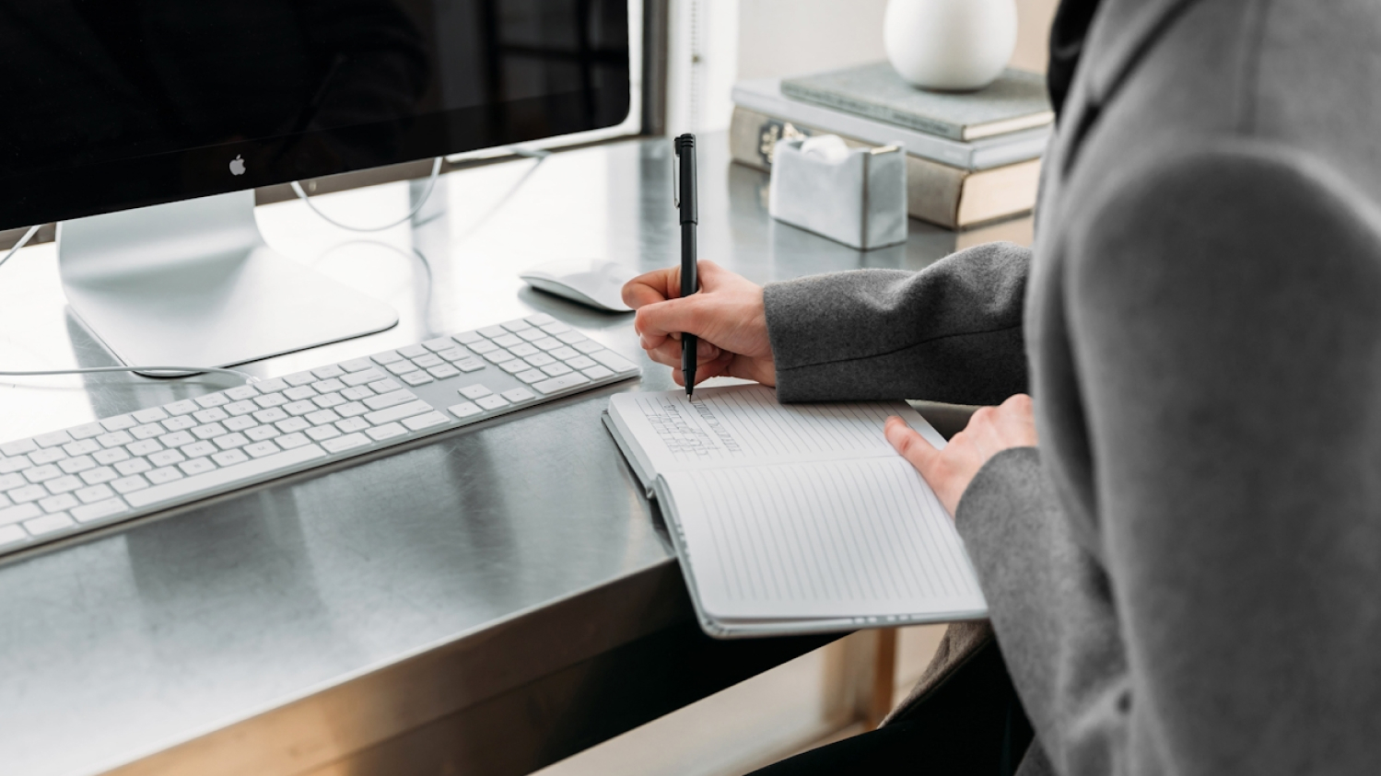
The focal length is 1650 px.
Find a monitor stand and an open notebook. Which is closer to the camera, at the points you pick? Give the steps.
Monitor stand: pixel (202, 287), depth ≈ 107.9 cm
Open notebook: pixel (796, 513), depth ≈ 82.8 cm
Compare the depths: 82.8 < 107.9
Closer: open notebook
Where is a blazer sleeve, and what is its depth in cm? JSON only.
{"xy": [905, 331], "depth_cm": 95.4}
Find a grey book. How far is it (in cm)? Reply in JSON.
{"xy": [929, 107], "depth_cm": 131.3}
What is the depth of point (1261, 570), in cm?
59.9
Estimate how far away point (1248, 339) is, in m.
0.590
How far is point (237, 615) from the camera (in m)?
0.768
